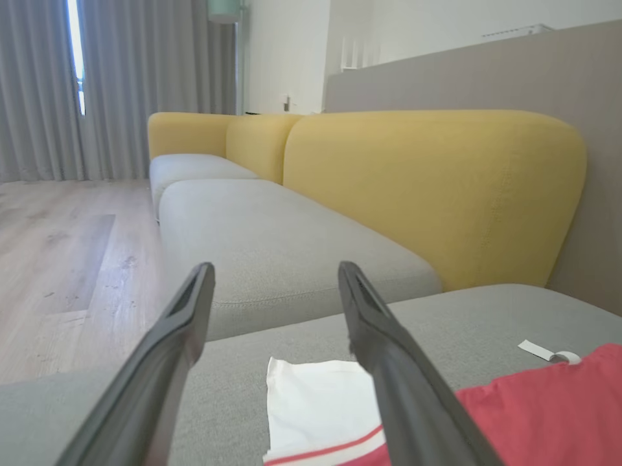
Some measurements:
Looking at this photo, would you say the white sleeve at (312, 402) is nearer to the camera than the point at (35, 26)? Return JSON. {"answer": true}
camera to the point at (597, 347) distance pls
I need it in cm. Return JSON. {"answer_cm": 42.0}
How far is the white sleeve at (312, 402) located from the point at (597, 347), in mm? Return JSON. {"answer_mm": 388}
